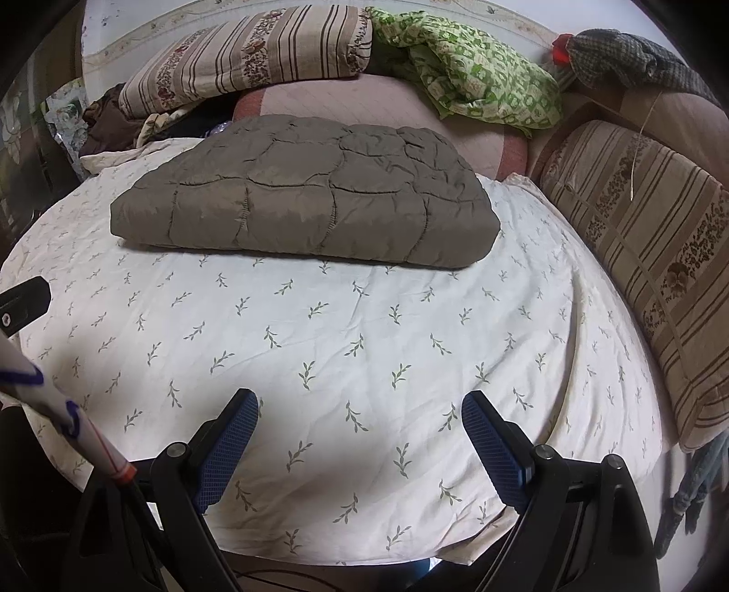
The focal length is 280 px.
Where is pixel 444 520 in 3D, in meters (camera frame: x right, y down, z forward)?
(0.065, 0.158, 0.165)

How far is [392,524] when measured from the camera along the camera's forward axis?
16.2 cm

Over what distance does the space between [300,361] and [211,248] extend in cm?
19.1

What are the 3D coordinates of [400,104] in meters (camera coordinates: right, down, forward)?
(0.099, -0.508, 0.533)

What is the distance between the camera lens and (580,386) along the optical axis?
212mm

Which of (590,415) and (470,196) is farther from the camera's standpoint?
(470,196)

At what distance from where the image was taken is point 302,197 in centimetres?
27.1

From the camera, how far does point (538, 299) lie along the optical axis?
12.17 inches

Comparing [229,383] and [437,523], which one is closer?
[437,523]

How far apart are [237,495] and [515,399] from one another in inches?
9.71

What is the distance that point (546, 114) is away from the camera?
45.2cm

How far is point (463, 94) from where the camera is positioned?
0.457 meters

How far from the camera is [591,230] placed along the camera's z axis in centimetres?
44.3

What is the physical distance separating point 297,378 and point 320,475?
0.268 feet

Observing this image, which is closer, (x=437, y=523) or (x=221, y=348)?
(x=437, y=523)

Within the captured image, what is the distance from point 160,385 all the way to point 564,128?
96.4cm

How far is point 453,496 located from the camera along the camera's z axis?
0.572 ft

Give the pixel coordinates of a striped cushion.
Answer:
(647, 255)
